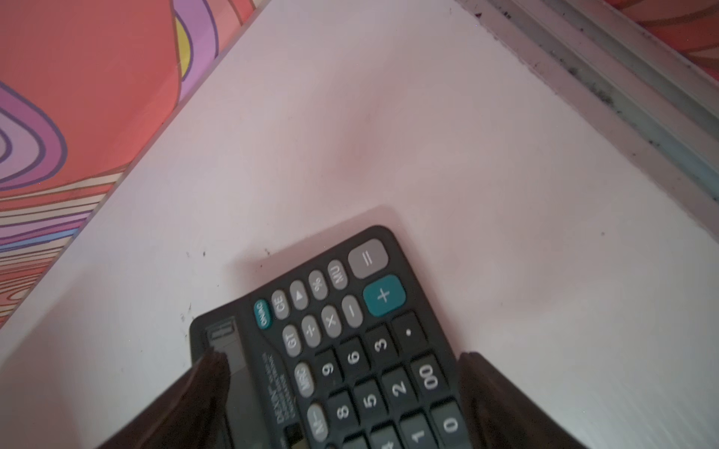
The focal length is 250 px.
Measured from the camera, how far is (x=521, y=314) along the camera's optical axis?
0.133 metres

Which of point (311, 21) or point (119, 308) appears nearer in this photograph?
point (311, 21)

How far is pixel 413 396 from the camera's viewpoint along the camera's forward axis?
0.133 m

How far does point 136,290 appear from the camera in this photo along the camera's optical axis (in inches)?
10.35

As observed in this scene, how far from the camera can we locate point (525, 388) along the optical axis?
13.0 cm

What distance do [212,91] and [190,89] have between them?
6.8 centimetres

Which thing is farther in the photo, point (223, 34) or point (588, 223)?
point (223, 34)

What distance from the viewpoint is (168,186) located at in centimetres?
26.2

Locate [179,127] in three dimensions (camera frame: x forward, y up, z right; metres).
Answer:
(0.266, 0.095, -0.177)

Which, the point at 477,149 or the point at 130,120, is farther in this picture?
the point at 130,120

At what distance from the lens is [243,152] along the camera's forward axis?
22.5 centimetres

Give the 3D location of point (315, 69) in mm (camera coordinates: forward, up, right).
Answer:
(203, 117, -26)

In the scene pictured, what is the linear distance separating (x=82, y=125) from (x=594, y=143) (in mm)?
440

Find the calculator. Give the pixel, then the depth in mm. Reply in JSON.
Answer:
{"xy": [349, 310], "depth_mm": 151}

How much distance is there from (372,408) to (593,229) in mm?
143

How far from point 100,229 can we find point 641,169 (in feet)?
1.579

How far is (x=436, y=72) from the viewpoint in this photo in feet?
0.541

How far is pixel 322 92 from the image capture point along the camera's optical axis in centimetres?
19.8
